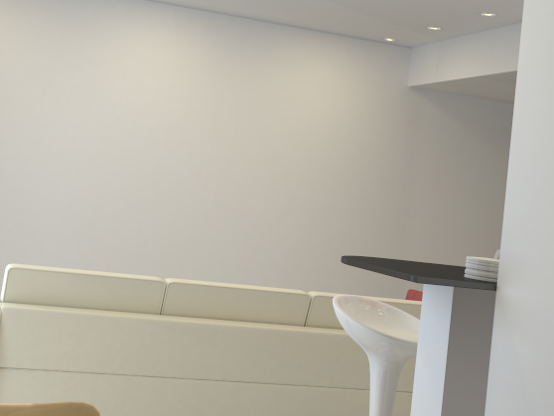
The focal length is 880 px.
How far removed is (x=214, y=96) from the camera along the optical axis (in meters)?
8.84

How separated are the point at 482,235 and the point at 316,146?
2220 millimetres

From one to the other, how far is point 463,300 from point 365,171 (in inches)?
251

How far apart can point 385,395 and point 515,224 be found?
1.25m

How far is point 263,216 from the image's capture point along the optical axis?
910 cm

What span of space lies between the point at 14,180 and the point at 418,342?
569cm

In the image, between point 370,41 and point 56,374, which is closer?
point 56,374

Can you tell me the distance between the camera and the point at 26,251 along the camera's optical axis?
8216 mm

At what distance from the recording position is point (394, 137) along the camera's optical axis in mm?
9621

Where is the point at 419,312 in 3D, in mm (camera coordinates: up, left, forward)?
(-553, -758, 4911)

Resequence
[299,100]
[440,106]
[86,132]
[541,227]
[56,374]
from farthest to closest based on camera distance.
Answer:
[440,106]
[299,100]
[86,132]
[56,374]
[541,227]

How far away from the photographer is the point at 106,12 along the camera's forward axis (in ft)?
27.5

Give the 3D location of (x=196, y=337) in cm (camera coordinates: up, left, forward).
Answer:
(-63, 40, 439)

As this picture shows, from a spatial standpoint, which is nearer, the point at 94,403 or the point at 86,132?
the point at 94,403

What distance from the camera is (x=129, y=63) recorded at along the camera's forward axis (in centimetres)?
848

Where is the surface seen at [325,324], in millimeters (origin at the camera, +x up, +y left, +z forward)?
(-604, -246, 4744)

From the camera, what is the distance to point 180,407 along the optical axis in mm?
4464

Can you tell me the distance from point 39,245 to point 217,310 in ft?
13.9

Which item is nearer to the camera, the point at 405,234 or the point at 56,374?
the point at 56,374

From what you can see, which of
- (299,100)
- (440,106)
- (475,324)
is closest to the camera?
(475,324)

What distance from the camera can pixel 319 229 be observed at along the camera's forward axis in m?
9.34

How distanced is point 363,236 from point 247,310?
5.09 meters

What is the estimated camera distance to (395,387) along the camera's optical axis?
3.67 metres
